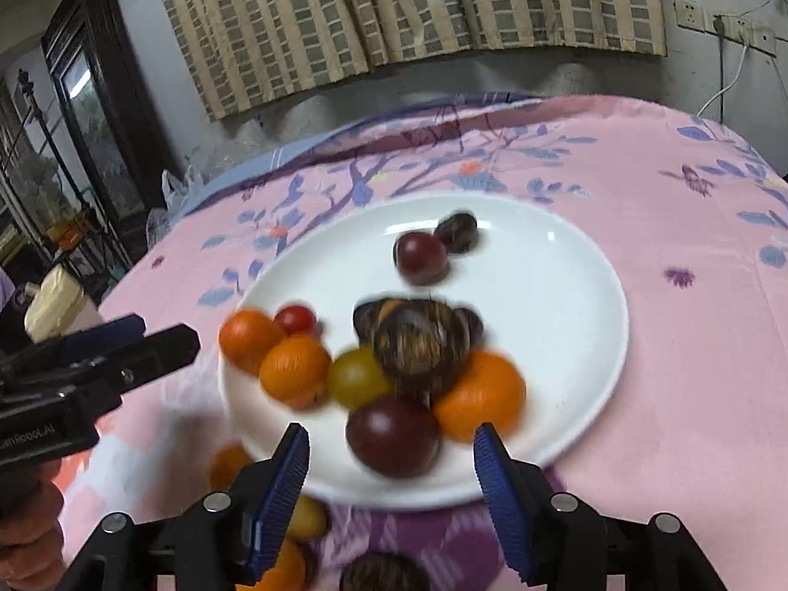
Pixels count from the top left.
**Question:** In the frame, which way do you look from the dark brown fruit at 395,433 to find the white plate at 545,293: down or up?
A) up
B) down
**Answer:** A

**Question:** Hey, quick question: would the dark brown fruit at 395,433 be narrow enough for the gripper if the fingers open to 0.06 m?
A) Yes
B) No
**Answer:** A

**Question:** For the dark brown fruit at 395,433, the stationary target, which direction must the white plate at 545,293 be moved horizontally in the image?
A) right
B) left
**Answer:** B

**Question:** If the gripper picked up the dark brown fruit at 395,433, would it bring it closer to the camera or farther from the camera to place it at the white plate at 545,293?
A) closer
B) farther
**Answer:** B

